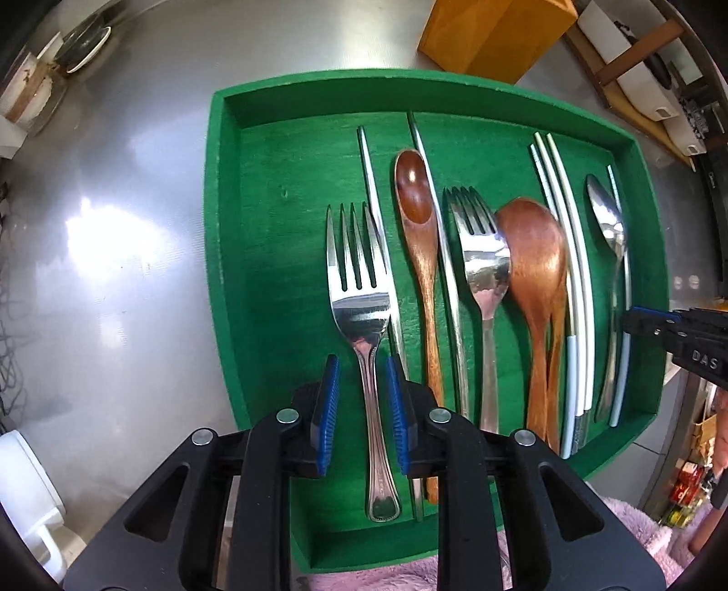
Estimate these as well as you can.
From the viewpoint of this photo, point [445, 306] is 138 mm away.
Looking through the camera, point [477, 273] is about 124 mm away.
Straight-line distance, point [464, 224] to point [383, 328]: 63 mm.
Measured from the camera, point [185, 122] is 135 mm away.
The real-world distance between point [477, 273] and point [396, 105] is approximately 101 mm.
